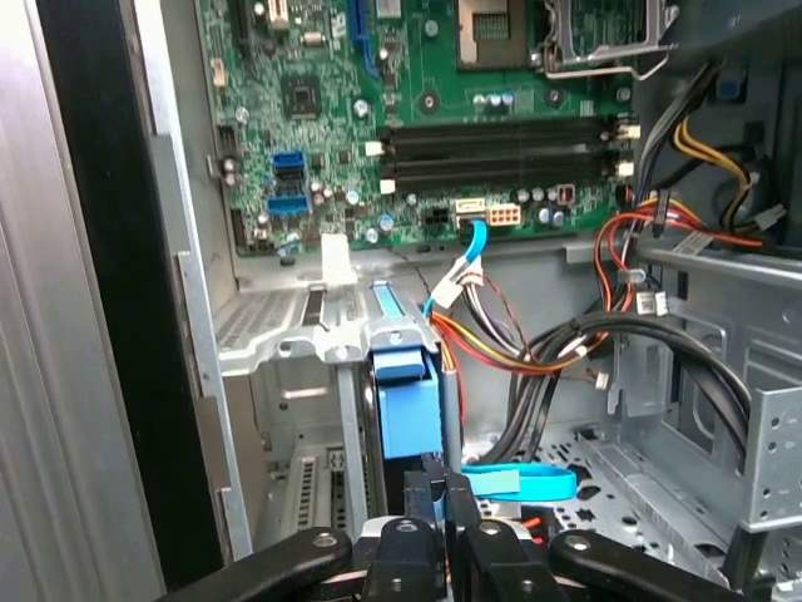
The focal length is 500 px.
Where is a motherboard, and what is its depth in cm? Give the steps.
Location: (382, 122)
Opposite edges: (216, 128), (630, 103)
Size in the image = √((630 - 216)² + (128 - 103)²) = 415 px
Actual size ≈ 24.8 cm
Distance from the camera = focal length · actual size / size in the image = 500 · 24.8 / 415 = 29.9 cm
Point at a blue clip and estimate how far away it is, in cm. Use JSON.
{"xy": [535, 483], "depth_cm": 22.5}
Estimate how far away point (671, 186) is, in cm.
33.4
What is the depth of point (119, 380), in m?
0.14
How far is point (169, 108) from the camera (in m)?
0.14
